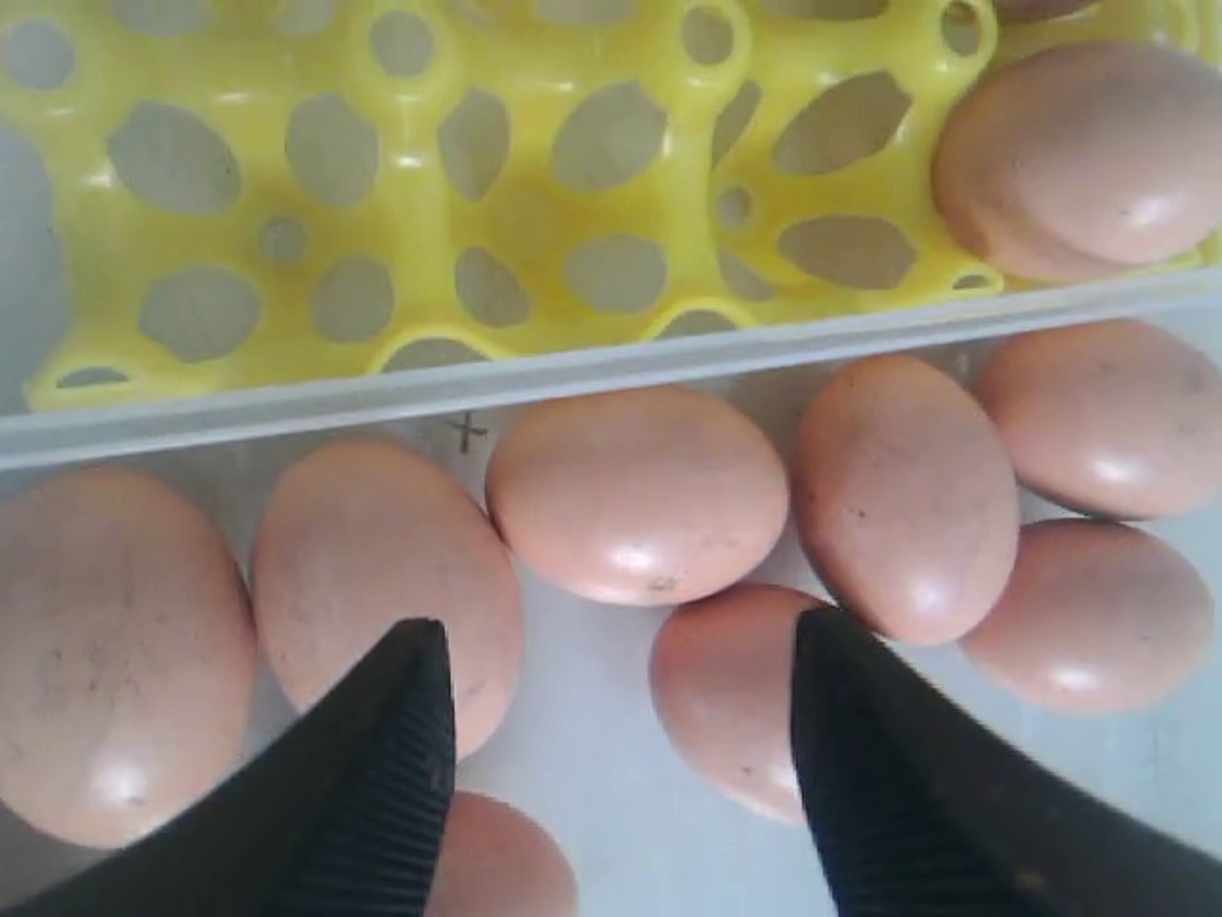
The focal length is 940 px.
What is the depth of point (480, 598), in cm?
15.3
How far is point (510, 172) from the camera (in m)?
0.178
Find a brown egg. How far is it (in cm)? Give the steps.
Position in the image: (646, 495)
Opposite edges: (492, 518), (786, 478)
Span in pixels = sqrt((786 - 492)^2 + (518 - 478)^2) = 297 px
Real span: about 5.6 cm
Depth = focal length * real span / span in pixels = 940 * 5.6 / 297 = 17.7 cm
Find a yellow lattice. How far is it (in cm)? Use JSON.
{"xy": [774, 205], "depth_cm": 19.6}
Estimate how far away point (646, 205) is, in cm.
17.1
